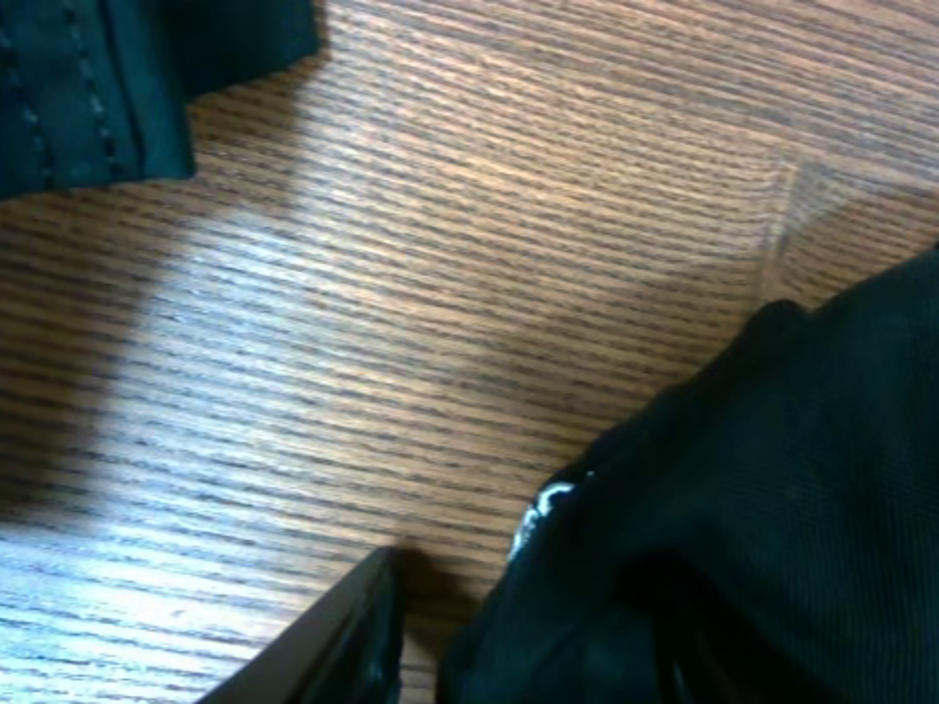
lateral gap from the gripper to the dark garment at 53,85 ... 4.8 centimetres to the left
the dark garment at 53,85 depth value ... 6.4 centimetres
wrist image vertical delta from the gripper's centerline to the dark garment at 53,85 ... 6.9 centimetres up
